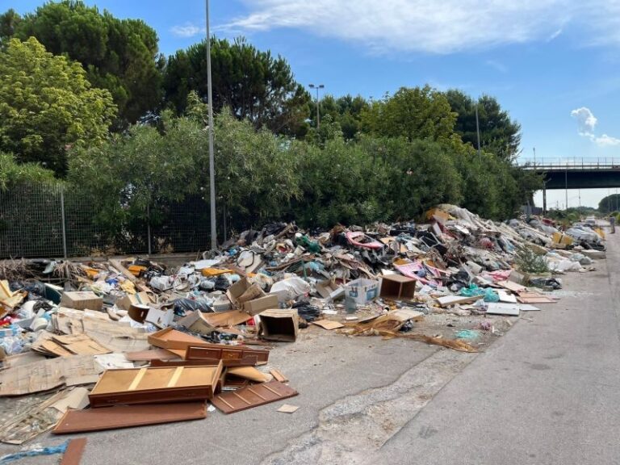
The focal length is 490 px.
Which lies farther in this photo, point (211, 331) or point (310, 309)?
point (310, 309)

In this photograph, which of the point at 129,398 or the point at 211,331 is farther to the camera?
the point at 211,331

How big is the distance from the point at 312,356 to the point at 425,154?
15.9 meters

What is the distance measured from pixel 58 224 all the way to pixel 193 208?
3.66 m

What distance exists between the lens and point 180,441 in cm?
403

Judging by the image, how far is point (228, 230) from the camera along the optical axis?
1552 centimetres

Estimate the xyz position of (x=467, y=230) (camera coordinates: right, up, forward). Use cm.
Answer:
(563, 7, 1756)

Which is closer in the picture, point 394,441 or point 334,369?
point 394,441

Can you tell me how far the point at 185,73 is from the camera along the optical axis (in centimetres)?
2694

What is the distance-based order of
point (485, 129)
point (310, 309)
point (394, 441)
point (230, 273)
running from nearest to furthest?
point (394, 441) < point (310, 309) < point (230, 273) < point (485, 129)

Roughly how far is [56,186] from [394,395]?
1150cm

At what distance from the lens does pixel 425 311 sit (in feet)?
31.2

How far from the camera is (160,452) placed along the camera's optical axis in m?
3.85

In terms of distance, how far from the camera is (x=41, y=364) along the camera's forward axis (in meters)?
5.50

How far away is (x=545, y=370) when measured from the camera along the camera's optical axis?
5754 mm

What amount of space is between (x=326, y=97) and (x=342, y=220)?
28550 millimetres

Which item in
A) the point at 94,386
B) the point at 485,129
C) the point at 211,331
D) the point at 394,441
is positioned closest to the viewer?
the point at 394,441

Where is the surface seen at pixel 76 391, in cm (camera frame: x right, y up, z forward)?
(-234, -160, 491)

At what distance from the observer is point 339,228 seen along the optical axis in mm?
14273

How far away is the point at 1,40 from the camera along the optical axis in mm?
24125

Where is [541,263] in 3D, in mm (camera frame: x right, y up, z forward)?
(6834, -918, 14477)

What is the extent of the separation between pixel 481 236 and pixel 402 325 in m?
10.8

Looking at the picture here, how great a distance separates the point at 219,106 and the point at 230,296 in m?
20.4
